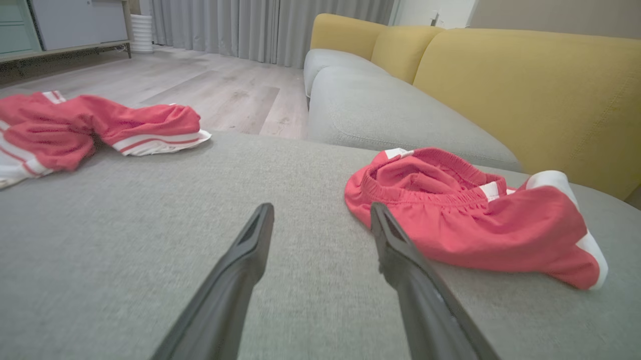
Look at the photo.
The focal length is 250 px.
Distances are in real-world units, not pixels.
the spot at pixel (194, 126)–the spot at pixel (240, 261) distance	27.6 centimetres
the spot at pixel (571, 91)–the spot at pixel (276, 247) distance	84.8 centimetres
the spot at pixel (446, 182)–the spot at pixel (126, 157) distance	35.2 centimetres
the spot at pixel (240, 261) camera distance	7.5 centimetres
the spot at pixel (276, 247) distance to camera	19.6 centimetres
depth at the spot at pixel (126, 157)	27.4 centimetres
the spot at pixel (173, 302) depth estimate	15.0 centimetres
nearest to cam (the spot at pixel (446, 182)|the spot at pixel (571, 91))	the spot at pixel (446, 182)
